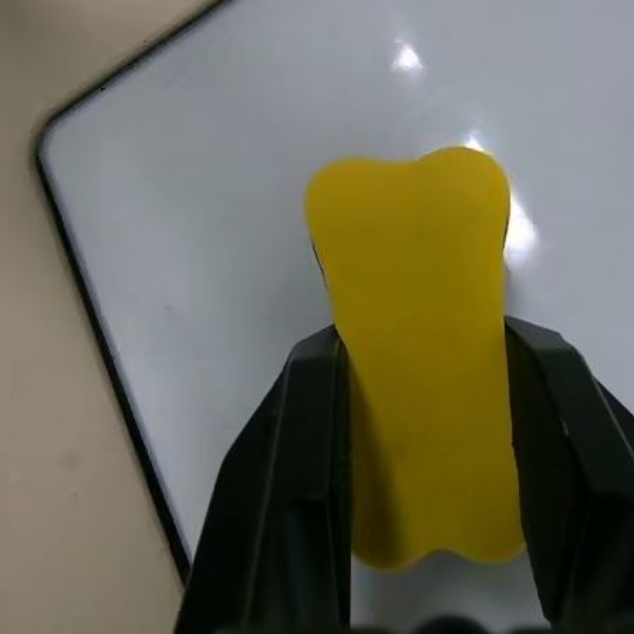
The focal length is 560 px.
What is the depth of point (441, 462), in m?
0.088
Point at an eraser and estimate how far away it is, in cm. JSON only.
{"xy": [412, 380], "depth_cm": 9.0}
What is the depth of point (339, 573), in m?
0.067
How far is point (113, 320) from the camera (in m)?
0.138
